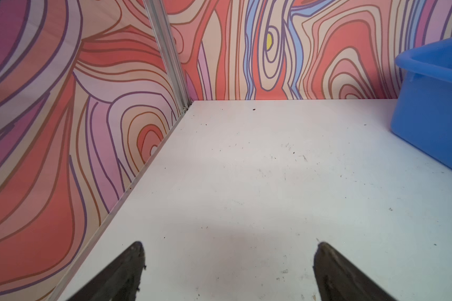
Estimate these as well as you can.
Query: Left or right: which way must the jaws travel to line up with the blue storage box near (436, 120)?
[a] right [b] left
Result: a
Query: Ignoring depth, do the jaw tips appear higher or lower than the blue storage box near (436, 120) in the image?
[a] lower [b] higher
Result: a
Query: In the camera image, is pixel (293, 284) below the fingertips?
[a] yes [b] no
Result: a
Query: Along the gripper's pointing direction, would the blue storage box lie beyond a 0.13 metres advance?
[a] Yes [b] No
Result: a
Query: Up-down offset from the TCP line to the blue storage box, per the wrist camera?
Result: up 0.010 metres
